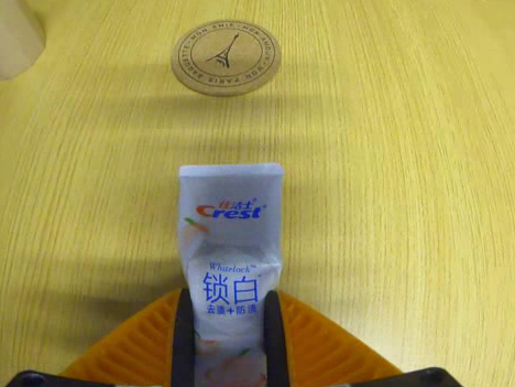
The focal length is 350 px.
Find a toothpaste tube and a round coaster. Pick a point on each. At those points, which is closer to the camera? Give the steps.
Toothpaste tube: at (231, 193), depth ≈ 13.9 cm
Round coaster: at (227, 50), depth ≈ 29.8 cm
Comparison: 13.9 < 29.8
Closer: toothpaste tube
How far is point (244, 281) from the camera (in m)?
0.13
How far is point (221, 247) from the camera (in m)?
0.13
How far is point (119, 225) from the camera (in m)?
0.22
